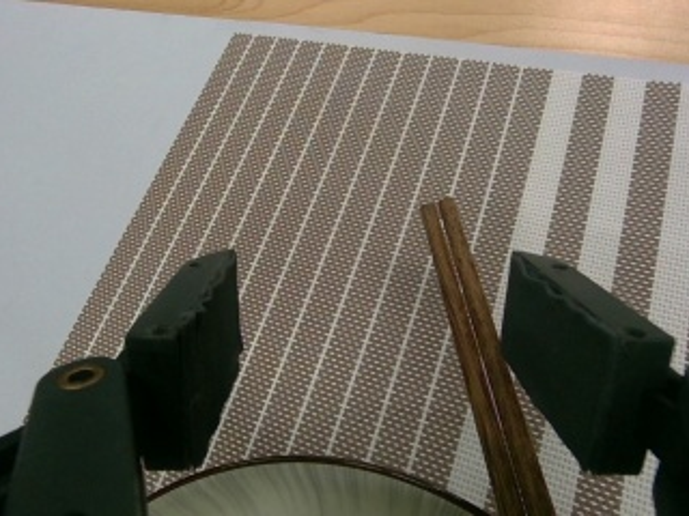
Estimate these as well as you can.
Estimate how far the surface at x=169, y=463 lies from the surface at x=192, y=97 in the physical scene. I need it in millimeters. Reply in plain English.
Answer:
The distance is about 190 mm.
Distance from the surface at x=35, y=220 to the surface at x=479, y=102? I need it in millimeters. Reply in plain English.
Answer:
The distance is about 203 mm.
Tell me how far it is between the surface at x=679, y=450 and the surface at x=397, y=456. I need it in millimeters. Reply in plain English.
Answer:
Estimated: 95 mm.
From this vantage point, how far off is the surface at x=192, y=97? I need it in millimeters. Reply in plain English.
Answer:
Maybe 221 mm.
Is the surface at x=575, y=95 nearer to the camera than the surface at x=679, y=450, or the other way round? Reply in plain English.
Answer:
The surface at x=679, y=450 is closest.
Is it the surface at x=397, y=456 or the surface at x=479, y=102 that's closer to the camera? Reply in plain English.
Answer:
the surface at x=397, y=456
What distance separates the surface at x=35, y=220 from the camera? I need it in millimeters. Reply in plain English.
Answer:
Roughly 209 mm.
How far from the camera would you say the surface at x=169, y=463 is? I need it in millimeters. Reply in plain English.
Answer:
Roughly 72 mm.
